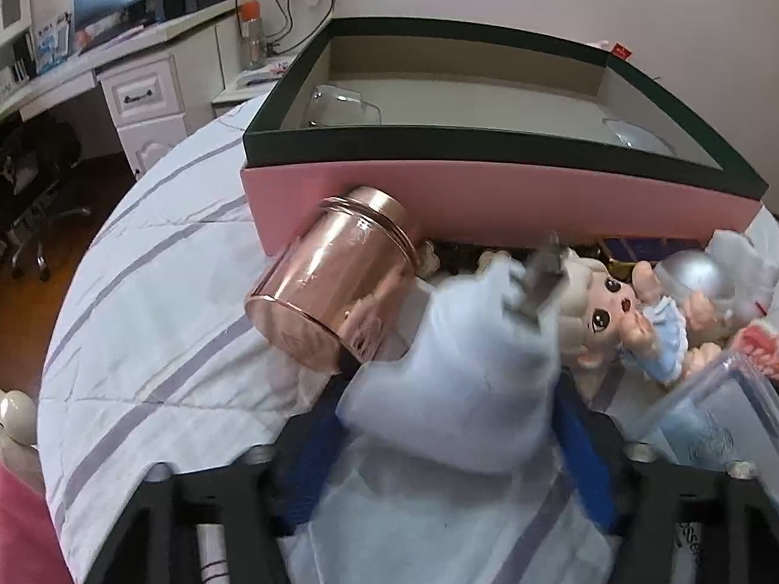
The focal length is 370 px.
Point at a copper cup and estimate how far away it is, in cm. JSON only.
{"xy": [336, 289], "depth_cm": 10.1}
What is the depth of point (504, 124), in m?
0.247
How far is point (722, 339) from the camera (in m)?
0.115
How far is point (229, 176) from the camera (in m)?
0.180
